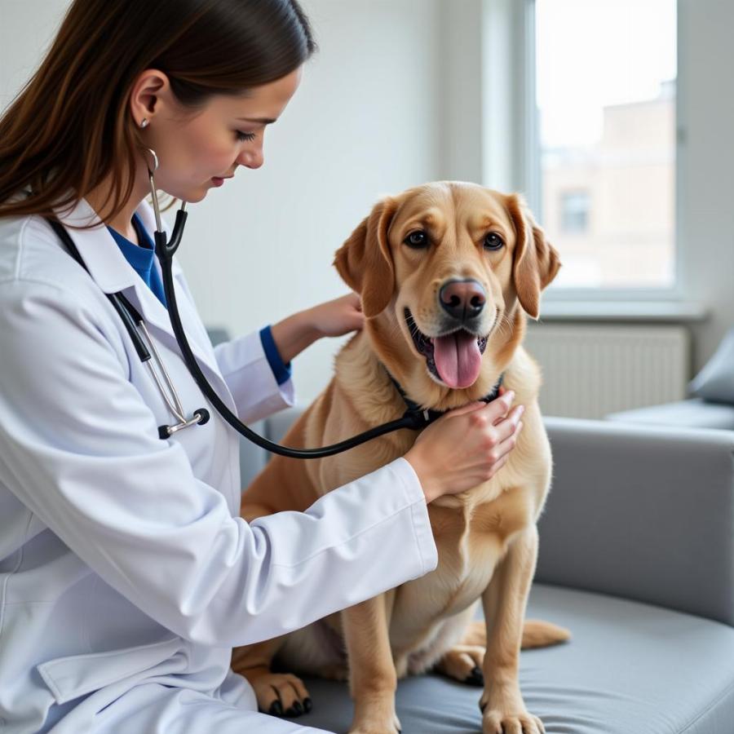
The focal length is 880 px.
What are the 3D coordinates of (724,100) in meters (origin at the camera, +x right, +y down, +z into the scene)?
(1.66, -1.23, 4.07)

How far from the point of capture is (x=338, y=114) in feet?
13.2

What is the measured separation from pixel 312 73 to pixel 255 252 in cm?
87

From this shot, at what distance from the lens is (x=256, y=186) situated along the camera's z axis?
3.58 meters

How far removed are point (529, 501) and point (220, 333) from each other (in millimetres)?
1174

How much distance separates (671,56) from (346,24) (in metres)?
1.67

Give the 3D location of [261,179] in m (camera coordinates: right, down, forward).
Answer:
(-0.43, -0.77, 3.61)

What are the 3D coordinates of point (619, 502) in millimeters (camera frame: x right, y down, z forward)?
(558, 300, 1945)

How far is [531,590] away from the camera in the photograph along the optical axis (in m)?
2.03

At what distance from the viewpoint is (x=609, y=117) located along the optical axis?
4730mm

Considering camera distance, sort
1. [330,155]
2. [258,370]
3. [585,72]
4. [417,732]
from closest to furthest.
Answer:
[417,732] → [258,370] → [330,155] → [585,72]

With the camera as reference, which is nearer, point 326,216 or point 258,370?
point 258,370

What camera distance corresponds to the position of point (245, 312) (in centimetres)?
359

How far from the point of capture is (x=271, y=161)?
12.0ft

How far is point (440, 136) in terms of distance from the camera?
485 cm

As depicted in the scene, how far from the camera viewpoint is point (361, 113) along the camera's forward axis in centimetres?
416

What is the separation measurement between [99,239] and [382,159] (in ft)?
11.0

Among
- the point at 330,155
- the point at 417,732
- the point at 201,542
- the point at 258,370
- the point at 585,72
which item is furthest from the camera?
the point at 585,72

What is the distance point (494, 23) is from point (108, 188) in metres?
4.07

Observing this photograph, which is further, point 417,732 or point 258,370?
point 258,370

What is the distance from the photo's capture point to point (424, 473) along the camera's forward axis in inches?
46.7

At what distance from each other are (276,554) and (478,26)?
422cm
